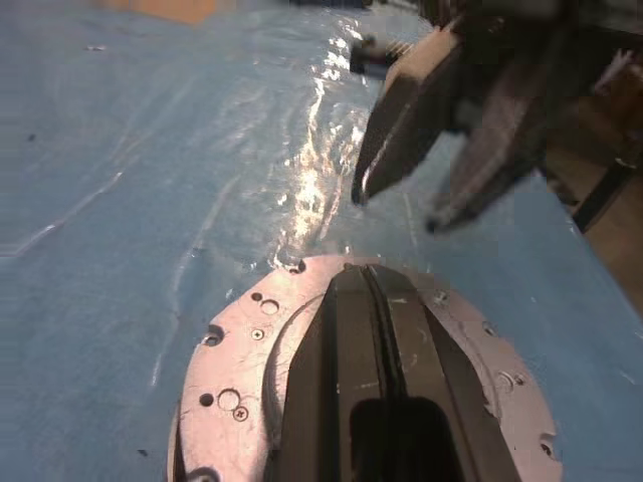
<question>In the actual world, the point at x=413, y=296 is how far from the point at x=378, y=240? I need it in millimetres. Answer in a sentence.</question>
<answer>Between the point at x=413, y=296 and the point at x=378, y=240, the distance is 136 mm.</answer>
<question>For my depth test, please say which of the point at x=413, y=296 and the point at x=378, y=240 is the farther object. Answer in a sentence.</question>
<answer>Given the point at x=413, y=296 and the point at x=378, y=240, the farther one from the lens is the point at x=378, y=240.</answer>
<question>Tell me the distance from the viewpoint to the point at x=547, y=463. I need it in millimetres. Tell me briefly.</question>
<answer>The depth of the point at x=547, y=463 is 86 mm.</answer>
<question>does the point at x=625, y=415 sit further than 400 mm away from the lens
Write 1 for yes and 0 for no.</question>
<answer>0</answer>
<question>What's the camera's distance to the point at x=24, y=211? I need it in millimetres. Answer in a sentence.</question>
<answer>From where the picture was taken, the point at x=24, y=211 is about 176 mm away.</answer>
